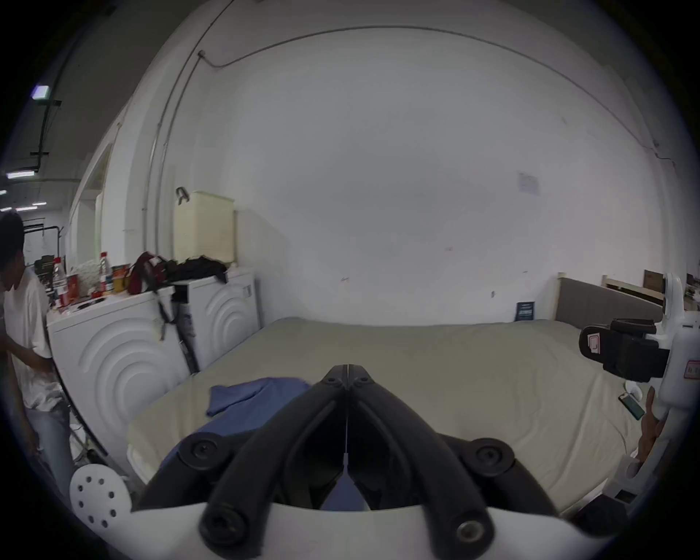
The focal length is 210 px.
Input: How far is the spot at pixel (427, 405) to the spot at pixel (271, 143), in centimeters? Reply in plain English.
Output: The distance from the spot at pixel (427, 405) to the spot at pixel (271, 143) is 173.7 centimeters.
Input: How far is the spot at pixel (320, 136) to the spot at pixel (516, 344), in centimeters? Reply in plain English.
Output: The distance from the spot at pixel (320, 136) to the spot at pixel (516, 344) is 169.9 centimeters.
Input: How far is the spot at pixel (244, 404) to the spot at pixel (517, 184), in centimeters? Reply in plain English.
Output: The distance from the spot at pixel (244, 404) to the spot at pixel (517, 184) is 186.4 centimeters.
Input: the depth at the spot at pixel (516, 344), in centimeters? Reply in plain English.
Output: Measured from the camera, the spot at pixel (516, 344) is 79.0 centimeters away.
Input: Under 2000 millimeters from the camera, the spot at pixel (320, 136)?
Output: Yes
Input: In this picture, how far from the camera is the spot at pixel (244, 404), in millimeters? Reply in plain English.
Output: Along the camera's viewing axis, the spot at pixel (244, 404) is 494 millimeters out.
